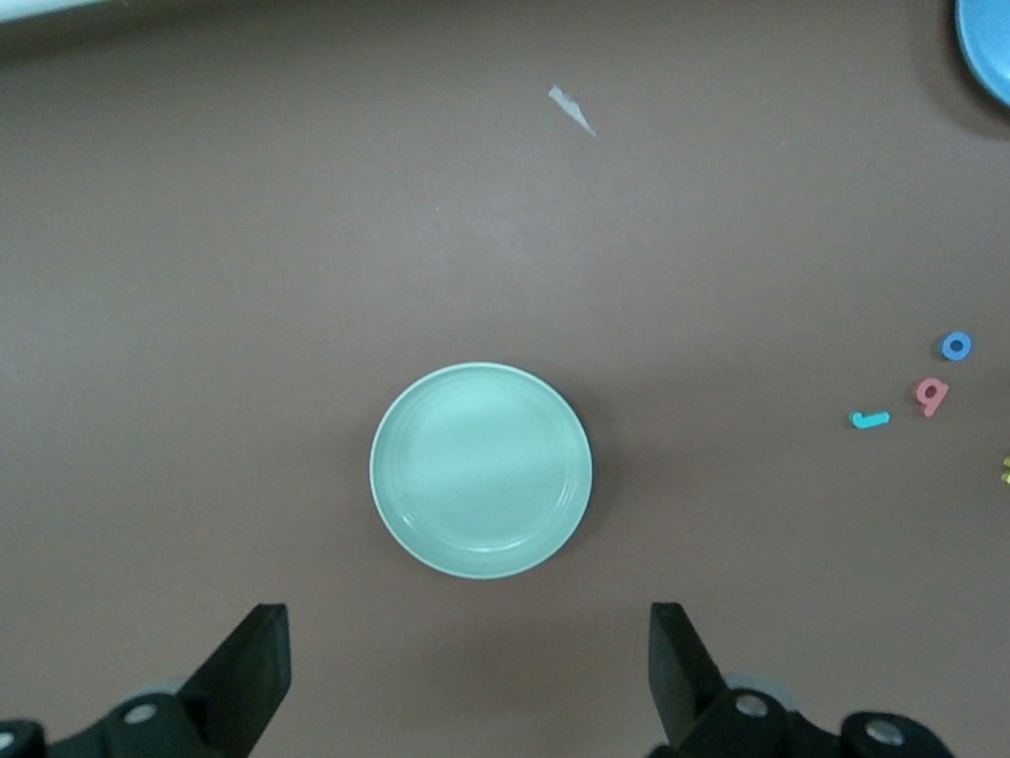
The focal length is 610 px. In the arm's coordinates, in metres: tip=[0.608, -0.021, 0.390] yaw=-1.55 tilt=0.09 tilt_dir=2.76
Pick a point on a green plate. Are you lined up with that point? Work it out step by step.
Green plate: pixel (482, 461)
Where the gripper would land: (513, 382)
Error right in the picture ≈ -0.031 m
Error up in the picture ≈ -0.074 m
Picture right, in the arm's axes = (cos(yaw), sin(yaw)) = (cos(-1.55), sin(-1.55)) = (0.021, -1.000)
Picture up, in the arm's axes = (-sin(yaw), cos(yaw)) = (1.000, 0.021)
Move = error right · picture right + error up · picture up = -0.031 · (0.021, -1.000) + (-0.074) · (1.000, 0.021) = (-0.075, 0.029) m
Goal = tip + move = (0.608, -0.021) + (-0.075, 0.029) = (0.533, 0.008) m
Length of the move = √((-0.075)² + 0.029²) = 0.080 m
Lined up (within 0.02 m)? 0.080 ≥ 0.02, so no
